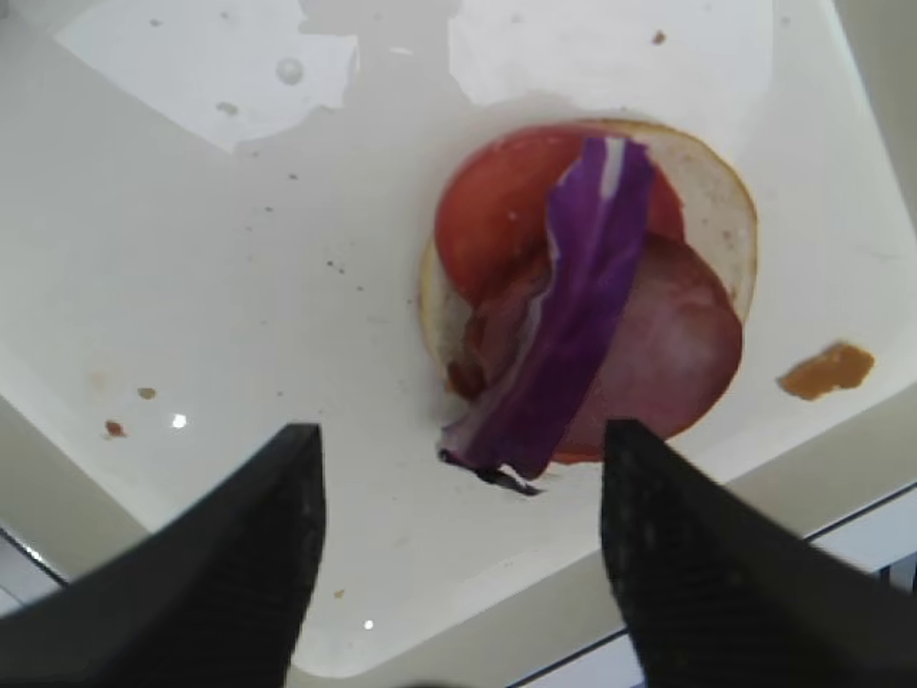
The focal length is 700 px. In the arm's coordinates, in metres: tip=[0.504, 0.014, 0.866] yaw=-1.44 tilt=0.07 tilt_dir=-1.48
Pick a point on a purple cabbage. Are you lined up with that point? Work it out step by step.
Purple cabbage: pixel (513, 426)
Where the gripper would land: (444, 339)
Offset right in the picture: about 0.015 m
Offset up in the picture: about -0.016 m
Picture right, in the arm's axes = (cos(yaw), sin(yaw)) = (cos(-1.44), sin(-1.44)) = (0.130, -0.991)
Picture up, in the arm's axes = (-sin(yaw), cos(yaw)) = (0.991, 0.130)
Move = offset right * picture right + offset up * picture up = 0.015 * (0.130, -0.991) + (-0.016) * (0.991, 0.130) = (-0.014, -0.017) m
Target = tip + move = (0.504, 0.014) + (-0.014, -0.017) = (0.490, -0.003) m
Distance to move = sqrt((-0.014)^2 + (-0.017)^2) = 0.022 m
Lined up (within 0.02 m)? 0.022 >= 0.02, so no
